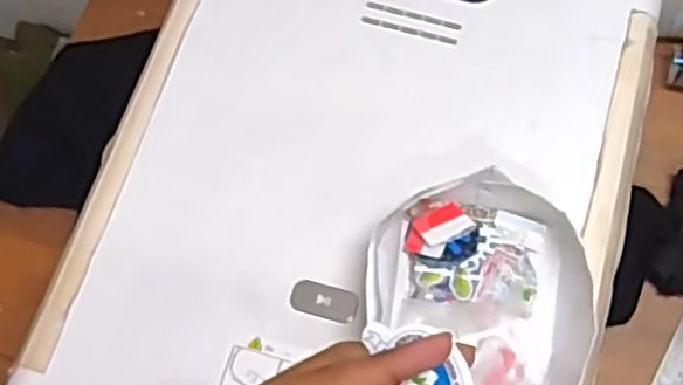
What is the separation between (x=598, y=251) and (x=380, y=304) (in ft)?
0.60

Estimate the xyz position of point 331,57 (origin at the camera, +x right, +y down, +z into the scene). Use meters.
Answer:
(-0.007, -0.112, 0.660)

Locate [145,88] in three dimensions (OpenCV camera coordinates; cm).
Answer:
(-15.9, -8.5, 65.9)

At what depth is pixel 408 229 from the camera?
587mm

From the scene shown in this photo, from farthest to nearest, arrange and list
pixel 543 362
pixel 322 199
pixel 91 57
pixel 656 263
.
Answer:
pixel 91 57, pixel 656 263, pixel 322 199, pixel 543 362

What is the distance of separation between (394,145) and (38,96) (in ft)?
1.34

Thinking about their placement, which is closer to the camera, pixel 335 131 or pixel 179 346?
pixel 179 346

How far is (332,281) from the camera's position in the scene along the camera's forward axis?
1.936 feet

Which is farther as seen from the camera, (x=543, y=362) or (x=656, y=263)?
(x=656, y=263)

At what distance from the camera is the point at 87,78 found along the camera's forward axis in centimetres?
84.2

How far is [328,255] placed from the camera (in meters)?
0.60

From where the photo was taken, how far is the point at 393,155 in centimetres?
63.1

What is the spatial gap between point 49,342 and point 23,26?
130.4 cm

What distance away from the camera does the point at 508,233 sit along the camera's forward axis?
0.59m

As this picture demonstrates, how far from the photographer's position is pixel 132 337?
1.886ft

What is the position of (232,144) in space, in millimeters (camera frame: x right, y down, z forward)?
(-85, -38, 631)

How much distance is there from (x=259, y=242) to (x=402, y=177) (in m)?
0.12

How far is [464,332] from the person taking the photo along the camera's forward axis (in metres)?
0.55

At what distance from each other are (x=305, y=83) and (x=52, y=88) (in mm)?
324

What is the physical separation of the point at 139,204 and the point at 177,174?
0.04 meters

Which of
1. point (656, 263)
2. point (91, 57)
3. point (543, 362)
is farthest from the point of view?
point (91, 57)

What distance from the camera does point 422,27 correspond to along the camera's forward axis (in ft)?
2.18

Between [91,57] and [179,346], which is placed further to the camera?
[91,57]
